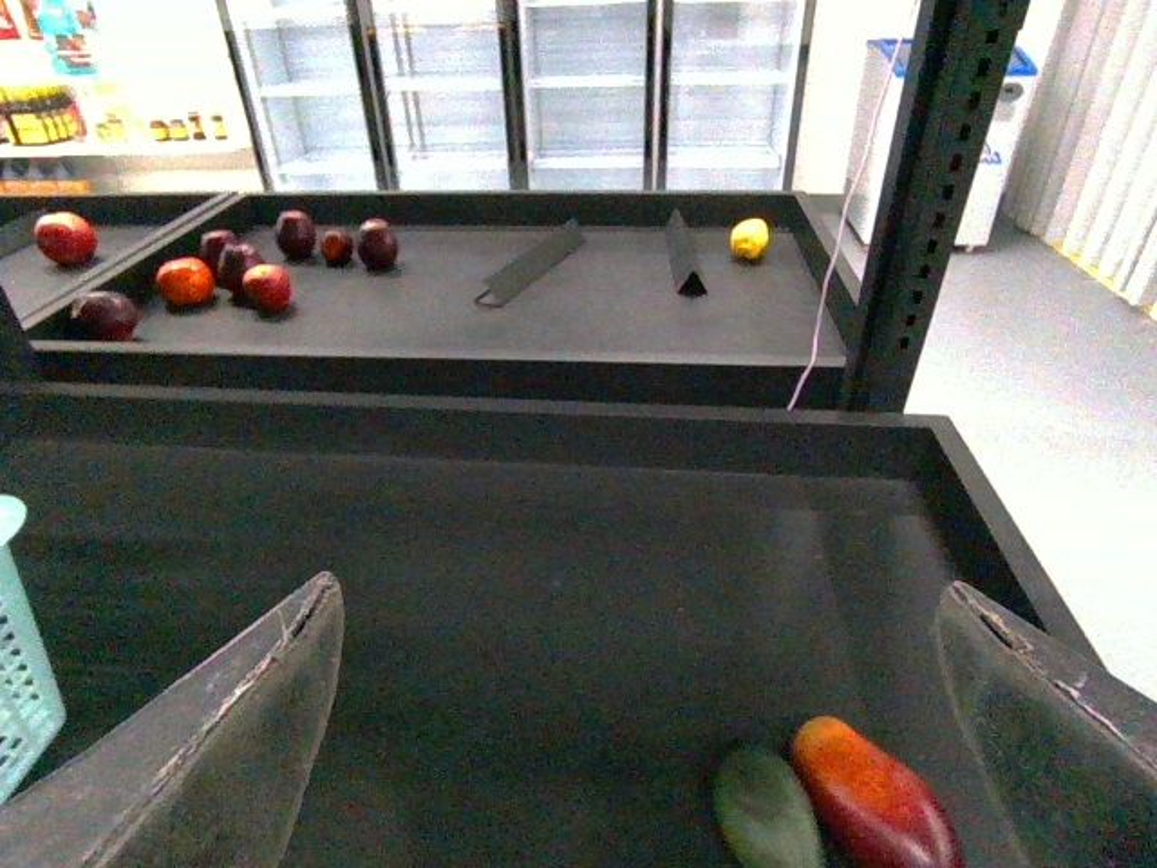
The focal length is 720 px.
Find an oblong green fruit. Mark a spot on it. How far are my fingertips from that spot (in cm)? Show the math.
Where the fingertips would meet: at (635, 604), depth: about 10.0 cm
Oblong green fruit: at (767, 811), depth: about 44.6 cm
Forward = object depth - fingertip depth = 44.6 - 10.0 = 34.6 cm
Right of the fingertips: about 11.0 cm
Down from the fingertips: about 20.7 cm
Distance = sqrt(forward^2 + right^2 + down^2) = sqrt(34.6^2 + 11.0^2 + 20.7^2) = 41.8 cm
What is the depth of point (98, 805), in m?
0.060
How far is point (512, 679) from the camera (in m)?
0.581
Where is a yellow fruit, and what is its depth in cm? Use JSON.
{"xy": [749, 235], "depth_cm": 130.7}
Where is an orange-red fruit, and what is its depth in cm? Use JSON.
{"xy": [872, 794], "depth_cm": 45.1}
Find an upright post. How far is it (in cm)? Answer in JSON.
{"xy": [924, 199], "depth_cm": 65.5}
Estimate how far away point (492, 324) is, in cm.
112.0
